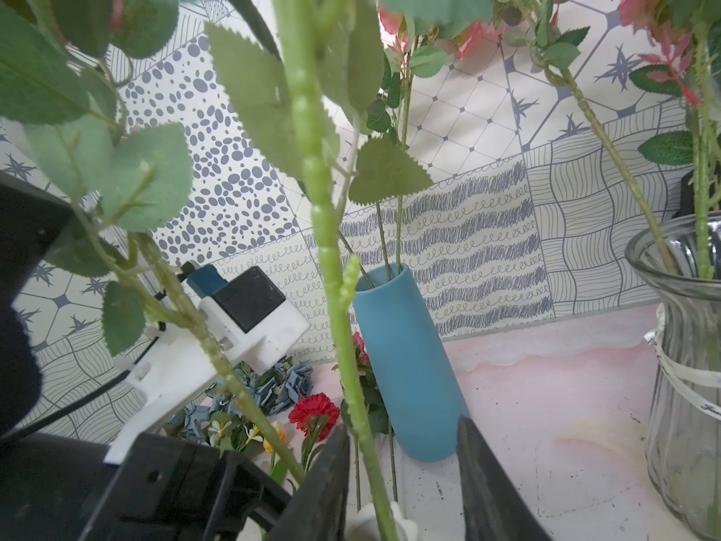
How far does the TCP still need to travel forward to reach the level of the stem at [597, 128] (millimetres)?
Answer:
I'd say 188 mm.
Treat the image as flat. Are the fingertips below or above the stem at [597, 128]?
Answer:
The fingertips appear below the stem at [597, 128] in the image.
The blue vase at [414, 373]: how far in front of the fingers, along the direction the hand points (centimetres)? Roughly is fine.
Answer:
18 cm from the fingertips.
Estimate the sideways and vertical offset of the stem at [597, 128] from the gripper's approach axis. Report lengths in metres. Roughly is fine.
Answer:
Shift 0.15 m right and 0.07 m up.
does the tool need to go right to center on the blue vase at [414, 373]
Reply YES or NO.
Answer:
YES
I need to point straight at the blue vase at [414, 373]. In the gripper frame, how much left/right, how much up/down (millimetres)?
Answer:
You'd move 14 mm right and 155 mm down.
